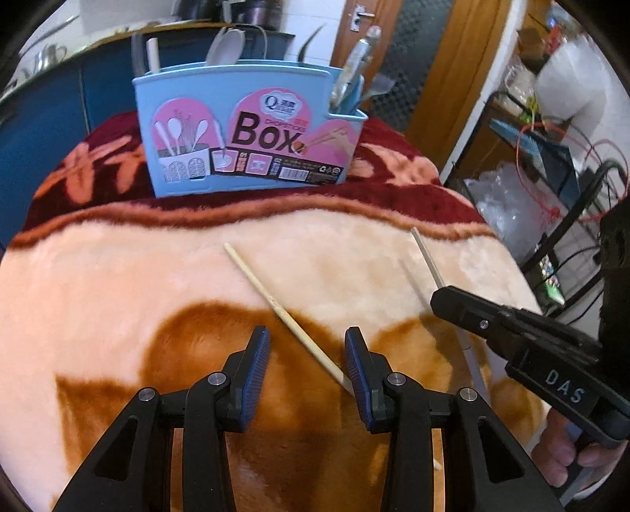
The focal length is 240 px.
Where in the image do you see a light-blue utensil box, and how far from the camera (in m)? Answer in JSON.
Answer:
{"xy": [244, 130], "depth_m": 0.153}

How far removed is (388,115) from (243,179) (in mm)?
1376

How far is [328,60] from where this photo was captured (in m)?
1.03

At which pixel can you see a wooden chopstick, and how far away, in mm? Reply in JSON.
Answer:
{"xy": [275, 303], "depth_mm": 135}

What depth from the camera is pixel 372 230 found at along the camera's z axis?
0.625 feet

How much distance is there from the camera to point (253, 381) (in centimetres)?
8.3

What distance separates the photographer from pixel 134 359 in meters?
0.10

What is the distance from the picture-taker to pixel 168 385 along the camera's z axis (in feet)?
0.32

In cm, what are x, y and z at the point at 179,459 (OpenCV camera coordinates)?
(-6.1, 8.9, 7.6)

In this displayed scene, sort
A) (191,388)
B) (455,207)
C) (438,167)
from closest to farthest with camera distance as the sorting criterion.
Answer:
1. (191,388)
2. (455,207)
3. (438,167)

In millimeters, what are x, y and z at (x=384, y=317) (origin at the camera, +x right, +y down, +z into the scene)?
(46, 30, 144)

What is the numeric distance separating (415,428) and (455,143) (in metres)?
1.59

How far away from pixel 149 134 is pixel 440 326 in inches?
9.95

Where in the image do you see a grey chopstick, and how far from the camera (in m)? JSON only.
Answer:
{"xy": [427, 260], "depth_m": 0.171}

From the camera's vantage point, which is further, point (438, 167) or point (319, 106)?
point (438, 167)

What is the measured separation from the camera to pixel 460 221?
0.23 metres

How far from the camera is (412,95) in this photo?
1020mm

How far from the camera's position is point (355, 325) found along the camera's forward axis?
0.452 feet

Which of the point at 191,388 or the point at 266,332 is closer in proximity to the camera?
the point at 191,388
